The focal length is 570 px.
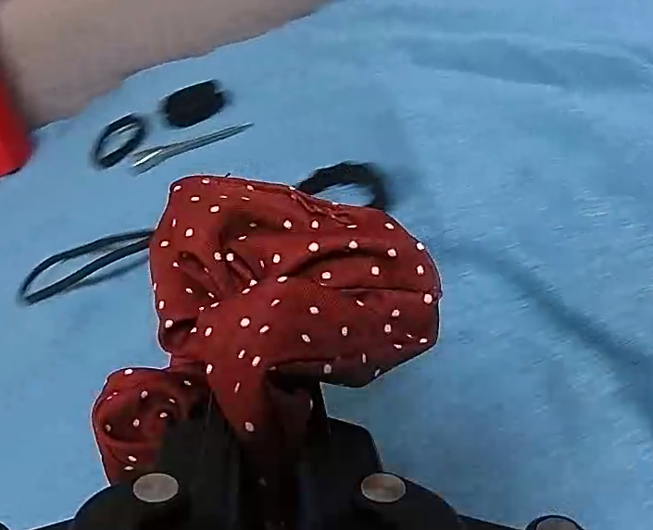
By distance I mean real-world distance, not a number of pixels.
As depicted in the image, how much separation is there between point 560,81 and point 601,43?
3.7 centimetres

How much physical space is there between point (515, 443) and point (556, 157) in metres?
0.127

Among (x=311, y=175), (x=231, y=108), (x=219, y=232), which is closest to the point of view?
(x=219, y=232)

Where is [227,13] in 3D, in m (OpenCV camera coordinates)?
(-0.086, -0.227, 0.473)

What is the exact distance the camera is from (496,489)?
0.165 metres

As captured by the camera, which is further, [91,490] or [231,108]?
[231,108]

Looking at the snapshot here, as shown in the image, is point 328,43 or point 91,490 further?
point 328,43

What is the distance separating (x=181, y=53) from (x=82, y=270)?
0.280 meters

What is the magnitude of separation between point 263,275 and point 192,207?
0.027m

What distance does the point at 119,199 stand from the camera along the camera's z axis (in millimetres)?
350

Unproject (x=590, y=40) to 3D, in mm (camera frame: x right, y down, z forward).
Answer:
(146, -117, 267)

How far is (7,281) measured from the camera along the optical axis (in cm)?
34.0

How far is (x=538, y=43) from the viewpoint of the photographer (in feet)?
0.917

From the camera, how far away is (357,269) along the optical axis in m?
0.116

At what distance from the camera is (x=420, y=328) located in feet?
0.372

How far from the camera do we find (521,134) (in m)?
0.249

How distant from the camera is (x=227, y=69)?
0.416 meters

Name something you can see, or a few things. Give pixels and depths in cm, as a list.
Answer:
- dark red polka-dot scrunchie (293, 291): 10.7 cm
- metal hairpin (188, 146): 35.5 cm
